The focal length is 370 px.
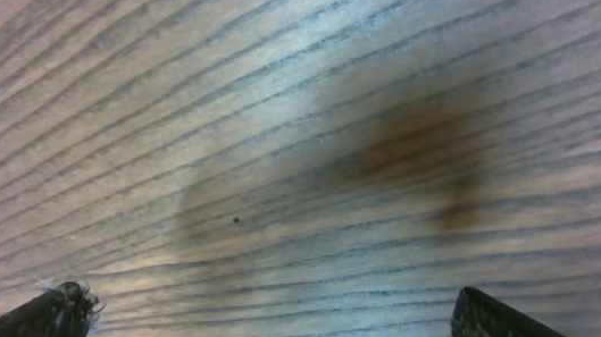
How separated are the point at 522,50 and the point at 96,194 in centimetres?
15.8

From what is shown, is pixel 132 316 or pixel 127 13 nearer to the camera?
pixel 127 13

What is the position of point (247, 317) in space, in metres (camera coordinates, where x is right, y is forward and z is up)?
(-0.021, 0.144, -0.059)

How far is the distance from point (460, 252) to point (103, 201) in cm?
13.5

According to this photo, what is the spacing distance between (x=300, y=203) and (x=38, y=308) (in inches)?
3.19

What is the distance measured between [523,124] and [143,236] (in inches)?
5.49

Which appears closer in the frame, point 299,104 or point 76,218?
point 299,104

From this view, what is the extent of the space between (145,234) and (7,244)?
75 mm

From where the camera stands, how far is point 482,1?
0.355 ft

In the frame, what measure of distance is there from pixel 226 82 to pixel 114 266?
9.3 centimetres

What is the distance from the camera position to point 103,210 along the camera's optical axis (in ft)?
0.480

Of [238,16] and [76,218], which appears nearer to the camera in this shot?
[238,16]

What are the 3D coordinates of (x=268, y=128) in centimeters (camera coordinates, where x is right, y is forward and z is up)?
(-1.1, 12.7, 1.4)

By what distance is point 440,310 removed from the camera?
12.9 centimetres

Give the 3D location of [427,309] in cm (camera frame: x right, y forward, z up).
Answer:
(4.4, 13.0, -4.9)

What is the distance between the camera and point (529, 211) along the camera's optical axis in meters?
0.118

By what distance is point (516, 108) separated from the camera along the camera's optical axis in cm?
11.2

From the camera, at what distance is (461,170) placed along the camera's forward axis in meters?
0.119

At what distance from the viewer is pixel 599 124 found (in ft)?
0.359

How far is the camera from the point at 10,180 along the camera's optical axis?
0.152m

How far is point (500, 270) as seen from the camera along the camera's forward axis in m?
0.123
